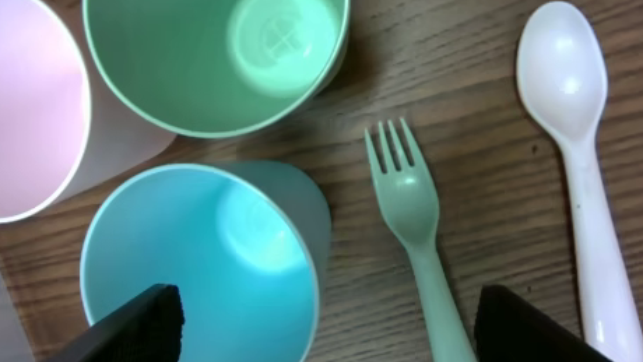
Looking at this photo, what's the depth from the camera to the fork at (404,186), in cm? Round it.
Approx. 20cm
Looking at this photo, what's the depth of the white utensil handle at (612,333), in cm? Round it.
Approx. 19cm
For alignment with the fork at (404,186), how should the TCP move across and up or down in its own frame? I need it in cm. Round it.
Right by 4cm / down by 3cm
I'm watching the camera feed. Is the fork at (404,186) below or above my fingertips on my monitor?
Above
